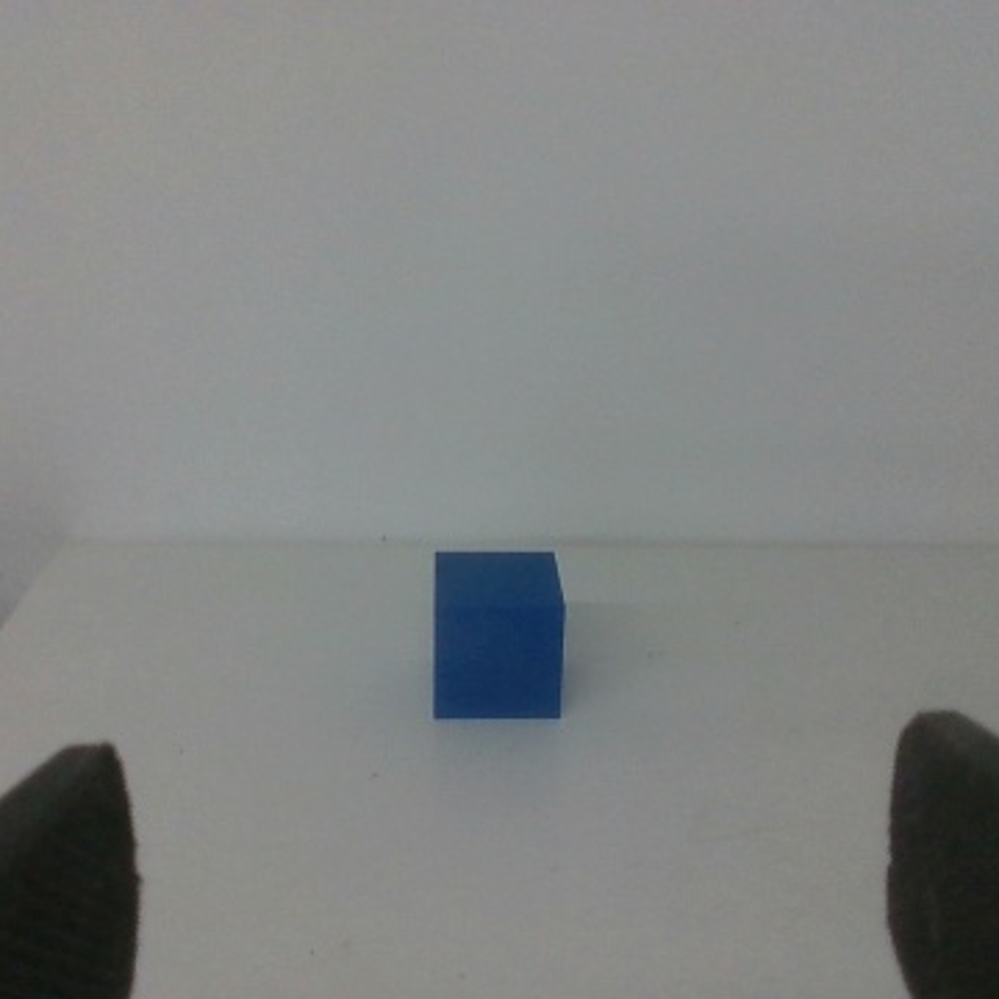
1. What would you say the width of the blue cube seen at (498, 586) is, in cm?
~4.8 cm
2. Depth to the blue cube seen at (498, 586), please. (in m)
~0.491 m
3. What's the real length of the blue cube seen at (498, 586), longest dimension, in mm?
~68 mm
